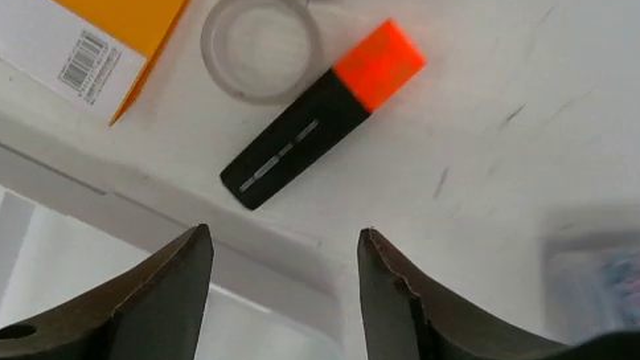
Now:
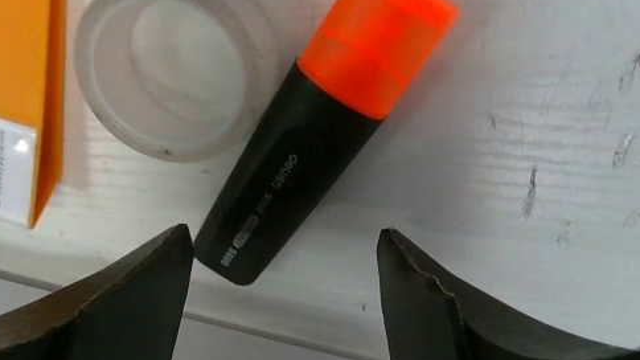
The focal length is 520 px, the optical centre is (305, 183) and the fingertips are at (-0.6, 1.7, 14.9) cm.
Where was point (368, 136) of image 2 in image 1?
[360, 122]
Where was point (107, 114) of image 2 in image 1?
[211, 58]
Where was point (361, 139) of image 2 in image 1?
[356, 122]
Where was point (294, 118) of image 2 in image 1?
[321, 99]
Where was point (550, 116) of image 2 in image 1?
[460, 138]
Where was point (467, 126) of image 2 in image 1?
[415, 132]
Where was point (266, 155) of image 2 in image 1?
[296, 119]
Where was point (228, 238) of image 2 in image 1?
[251, 171]
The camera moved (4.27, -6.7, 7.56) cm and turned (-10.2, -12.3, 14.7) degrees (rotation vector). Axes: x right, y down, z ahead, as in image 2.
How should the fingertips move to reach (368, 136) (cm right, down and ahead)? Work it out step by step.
In image 1: (360, 122)
Lens distortion: small
With the camera's turn undone = (360, 122) rotated by (10.2, 12.3, -14.7) degrees = (449, -8)
Disparity in y = -8 - 136 = -144 px
Pixels from centre = -8 - 183 = -191 px
Depth = (focal length · move down - pixels from centre · move ahead) / disparity = (520 · (-6.7) - (-191) · 7.56) / (-144) = (-3484 - (-1443.96)) / (-144) = -2040.04 / (-144) = 14.2 cm
Right of the camera = (x - centre x) · depth / focal length = (368 - 305) · 14.2 / 520 = 1.7 cm
Down from the camera = (y - centre y) · depth / focal length = (136 - 183) · 14.2 / 520 = -1.3 cm
From the fingertips = (right, down, depth) - fingertips = (1.7, -1.3, 14.2) - (-0.6, 1.7, 14.9) = (2.3, -3.0, -0.7) cm
Between the fingers? no
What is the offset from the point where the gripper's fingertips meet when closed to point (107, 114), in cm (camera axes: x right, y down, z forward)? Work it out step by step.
In image 1: (211, 58)
Lens distortion: small
With the camera's turn undone = (211, 58) rotated by (10.2, 12.3, -14.7) degrees = (279, -25)
Disparity in x = 279 - 107 = 172 px
Pixels from centre = 279 - 305 = -26 px
Depth = (focal length · move right - pixels from centre · move ahead) / disparity = (520 · 4.27 - (-26) · 7.56) / 172 = (2220.4 - (-196.56)) / 172 = 2416.96 / 172 = 14.1 cm
Right of the camera = (x - centre x) · depth / focal length = (107 - 305) · 14.1 / 520 = -5.4 cm
Down from the camera = (y - centre y) · depth / focal length = (114 - 183) · 14.1 / 520 = -1.9 cm
From the fingertips = (right, down, depth) - fingertips = (-5.4, -1.9, 14.1) - (-0.6, 1.7, 14.9) = (-4.8, -3.6, -0.8) cm
Between the fingers? no
